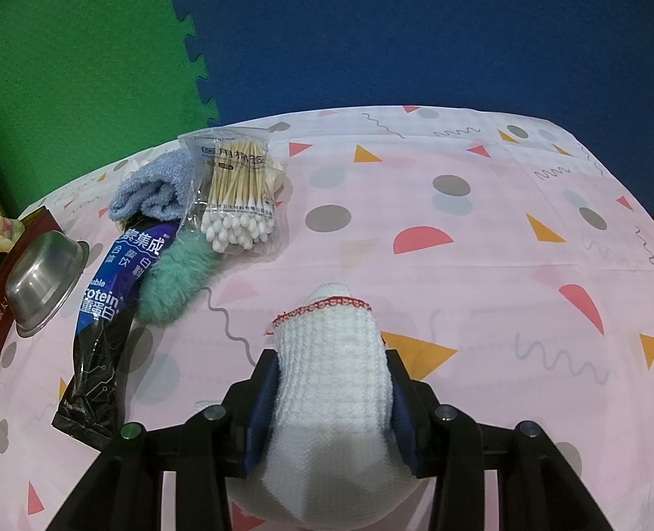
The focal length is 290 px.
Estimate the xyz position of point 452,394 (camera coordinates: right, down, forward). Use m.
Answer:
(0.054, 0.055, 0.108)

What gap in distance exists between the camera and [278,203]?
22.1 centimetres

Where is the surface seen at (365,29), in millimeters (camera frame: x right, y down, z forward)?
(49, -309, 286)

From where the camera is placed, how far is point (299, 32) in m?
0.294

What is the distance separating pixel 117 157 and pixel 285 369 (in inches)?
21.55

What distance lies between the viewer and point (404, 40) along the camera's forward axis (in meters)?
0.290

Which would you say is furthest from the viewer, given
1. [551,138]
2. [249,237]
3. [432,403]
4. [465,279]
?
[551,138]

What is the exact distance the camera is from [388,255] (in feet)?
0.553

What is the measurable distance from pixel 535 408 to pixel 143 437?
0.492 ft

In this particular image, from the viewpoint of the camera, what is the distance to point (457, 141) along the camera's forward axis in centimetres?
27.2

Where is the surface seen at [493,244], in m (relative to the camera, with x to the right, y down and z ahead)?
(0.106, -0.014, 0.164)

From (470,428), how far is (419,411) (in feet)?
0.053

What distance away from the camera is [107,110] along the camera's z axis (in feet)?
1.152

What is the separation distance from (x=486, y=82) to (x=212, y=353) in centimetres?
45.6

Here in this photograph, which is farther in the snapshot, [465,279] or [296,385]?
[465,279]

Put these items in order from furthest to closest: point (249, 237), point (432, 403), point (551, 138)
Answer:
point (551, 138), point (249, 237), point (432, 403)

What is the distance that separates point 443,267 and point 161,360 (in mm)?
167

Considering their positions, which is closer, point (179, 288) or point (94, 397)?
point (94, 397)

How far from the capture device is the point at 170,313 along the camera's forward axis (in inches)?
5.98

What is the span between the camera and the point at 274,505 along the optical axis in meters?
0.064

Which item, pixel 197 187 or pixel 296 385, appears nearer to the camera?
pixel 296 385

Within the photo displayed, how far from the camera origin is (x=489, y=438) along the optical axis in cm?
6.3

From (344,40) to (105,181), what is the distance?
0.410 metres
